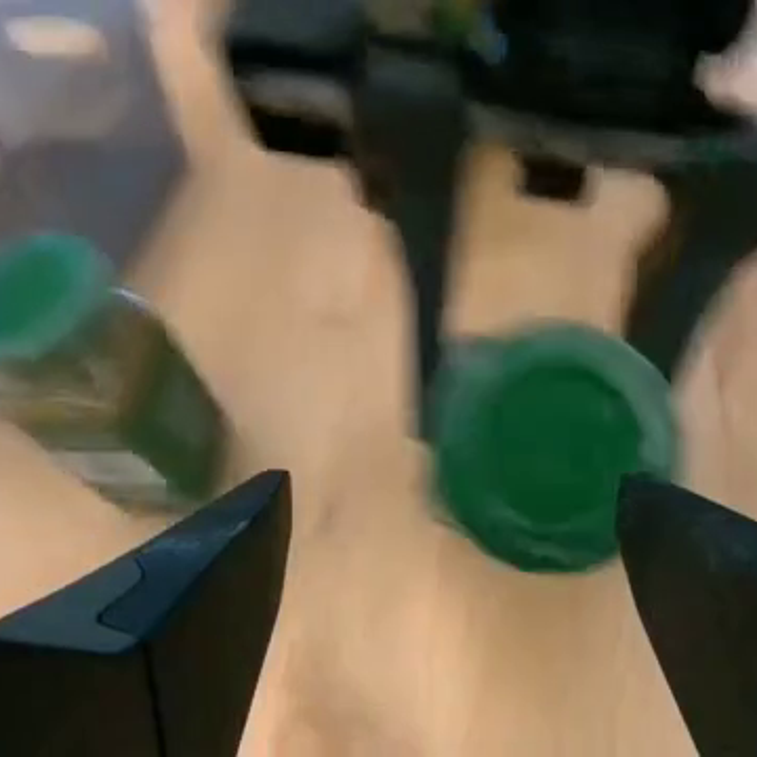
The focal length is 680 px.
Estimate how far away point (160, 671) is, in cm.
6.5
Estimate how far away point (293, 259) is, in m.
0.326
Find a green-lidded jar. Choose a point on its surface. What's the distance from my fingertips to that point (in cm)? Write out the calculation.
Where the fingertips would meet: pixel (436, 504), depth ≈ 11.0 cm
Green-lidded jar: pixel (62, 343), depth ≈ 17.7 cm
Ahead = object depth - fingertip depth = 17.7 - 11.0 = 6.7 cm
Right of the fingertips ≈ -9.1 cm
Down from the fingertips ≈ -3.0 cm
Distance = √(ahead² + right² + down²) = √(6.7² + (-9.1)² + (-3.0)²) = 11.7 cm
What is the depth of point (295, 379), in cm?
28.8
